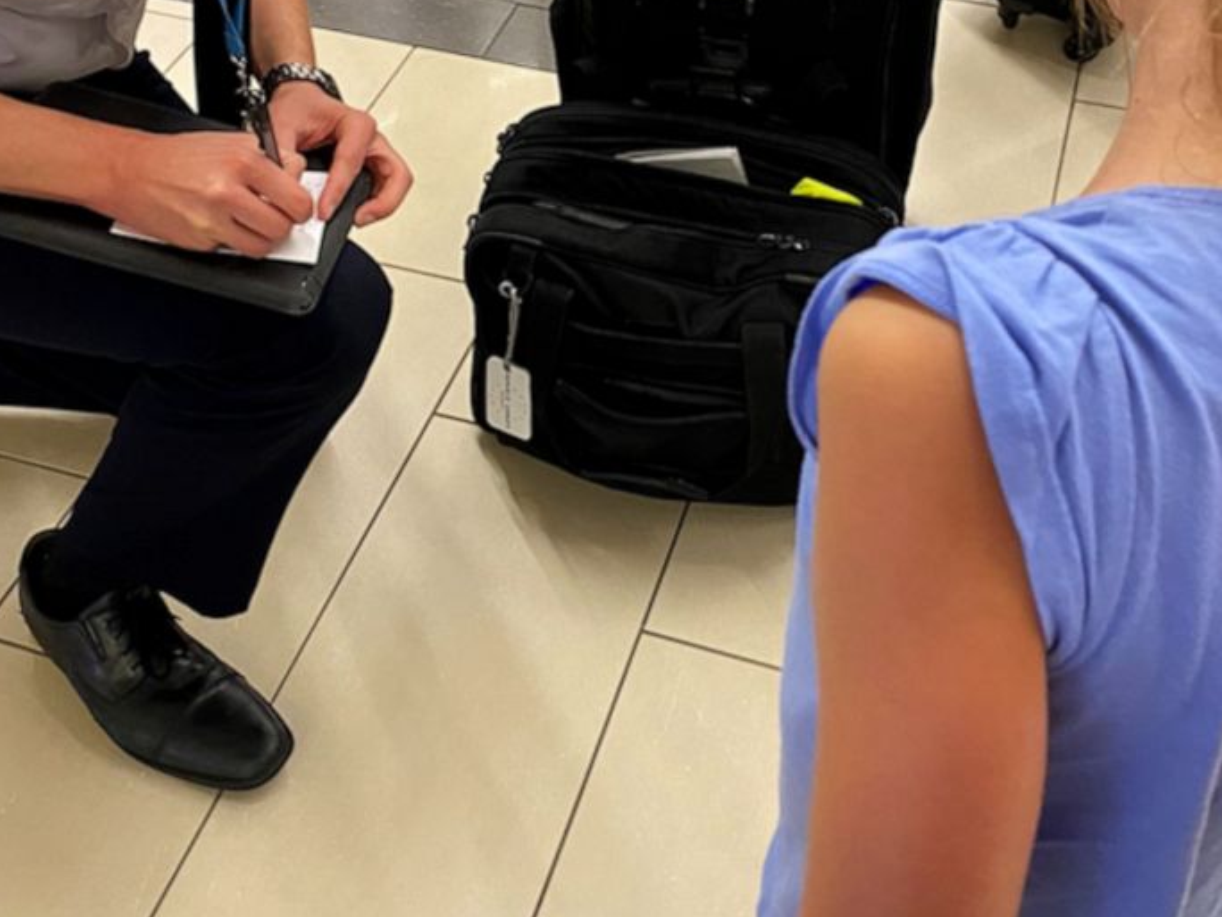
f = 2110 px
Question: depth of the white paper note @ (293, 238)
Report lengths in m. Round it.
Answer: That's 1.56 meters.

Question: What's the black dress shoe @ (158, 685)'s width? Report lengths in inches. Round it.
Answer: 4 inches, roughly.

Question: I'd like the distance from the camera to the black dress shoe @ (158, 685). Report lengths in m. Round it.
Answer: I'd estimate 1.77 meters.

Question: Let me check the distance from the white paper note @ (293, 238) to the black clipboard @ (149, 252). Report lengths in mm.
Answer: Around 110 millimeters, point to point.

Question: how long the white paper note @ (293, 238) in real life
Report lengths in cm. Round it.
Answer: 15 centimeters.

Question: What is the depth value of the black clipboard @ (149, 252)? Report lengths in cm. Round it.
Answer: About 151 centimeters from the camera.

